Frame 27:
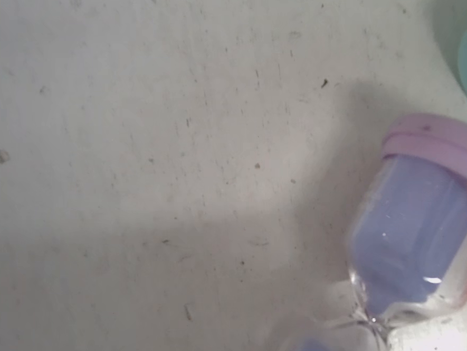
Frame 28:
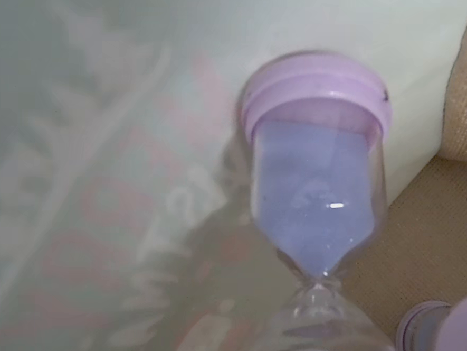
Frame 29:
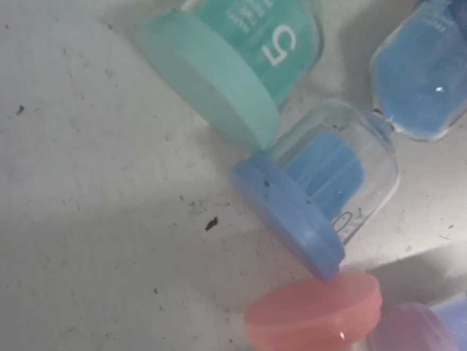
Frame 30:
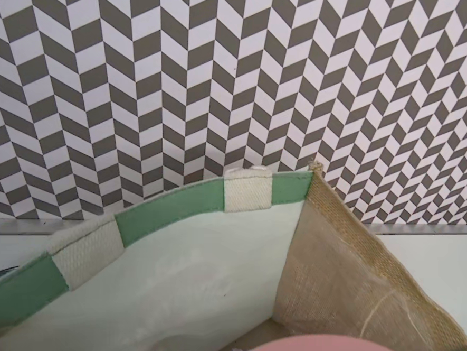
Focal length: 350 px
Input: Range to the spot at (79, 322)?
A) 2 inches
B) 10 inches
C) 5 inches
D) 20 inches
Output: B
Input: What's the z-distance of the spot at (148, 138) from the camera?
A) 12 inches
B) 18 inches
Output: B
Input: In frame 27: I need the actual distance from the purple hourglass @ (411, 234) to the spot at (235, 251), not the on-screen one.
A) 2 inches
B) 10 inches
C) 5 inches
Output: A
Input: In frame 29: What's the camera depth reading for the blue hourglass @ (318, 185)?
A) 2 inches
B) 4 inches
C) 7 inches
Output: B
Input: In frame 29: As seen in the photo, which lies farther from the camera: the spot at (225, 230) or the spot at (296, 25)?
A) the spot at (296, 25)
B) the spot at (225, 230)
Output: B
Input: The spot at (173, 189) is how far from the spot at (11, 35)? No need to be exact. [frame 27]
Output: 3 inches.
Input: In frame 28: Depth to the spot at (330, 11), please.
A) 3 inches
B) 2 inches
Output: A
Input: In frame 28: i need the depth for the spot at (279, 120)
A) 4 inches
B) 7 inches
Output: A
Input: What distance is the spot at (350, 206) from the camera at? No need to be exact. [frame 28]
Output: 4 inches.
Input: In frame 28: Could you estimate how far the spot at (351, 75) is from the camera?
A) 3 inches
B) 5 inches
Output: A
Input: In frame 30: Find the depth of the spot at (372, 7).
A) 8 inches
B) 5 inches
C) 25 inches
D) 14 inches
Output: D
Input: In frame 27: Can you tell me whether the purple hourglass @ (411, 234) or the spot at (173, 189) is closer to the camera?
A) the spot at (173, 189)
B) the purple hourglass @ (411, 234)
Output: B
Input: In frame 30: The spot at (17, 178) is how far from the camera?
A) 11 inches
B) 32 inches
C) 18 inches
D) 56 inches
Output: C
